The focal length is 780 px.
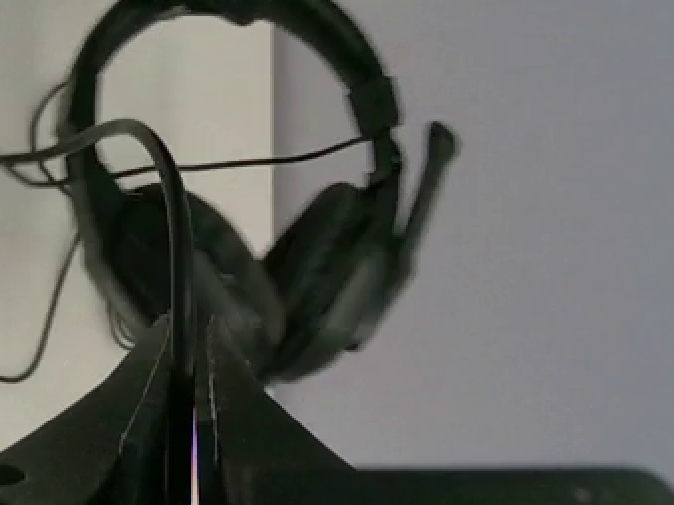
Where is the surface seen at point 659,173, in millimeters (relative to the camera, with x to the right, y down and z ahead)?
(228, -57, 594)

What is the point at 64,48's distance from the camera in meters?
0.544

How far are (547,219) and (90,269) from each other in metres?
0.421

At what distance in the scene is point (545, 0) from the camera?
0.634m

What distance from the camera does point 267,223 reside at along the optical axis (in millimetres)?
751

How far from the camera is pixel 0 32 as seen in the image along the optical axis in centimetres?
50.0

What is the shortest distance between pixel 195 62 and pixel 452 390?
1.166 ft

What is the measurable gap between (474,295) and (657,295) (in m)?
0.136

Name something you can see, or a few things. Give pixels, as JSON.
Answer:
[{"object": "thin black cord", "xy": [181, 243]}]

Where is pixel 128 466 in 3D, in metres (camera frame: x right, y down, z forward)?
(-0.021, 0.021, 0.075)

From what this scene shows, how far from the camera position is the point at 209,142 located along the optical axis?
0.680 metres

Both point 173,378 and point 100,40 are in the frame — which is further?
point 100,40

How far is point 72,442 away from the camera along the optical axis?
8.0cm

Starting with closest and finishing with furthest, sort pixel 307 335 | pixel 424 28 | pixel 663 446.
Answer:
pixel 307 335 < pixel 663 446 < pixel 424 28

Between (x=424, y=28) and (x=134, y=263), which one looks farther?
(x=424, y=28)

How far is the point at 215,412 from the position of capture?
92mm

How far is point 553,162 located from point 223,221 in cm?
39.2

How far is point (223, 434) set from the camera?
0.086m
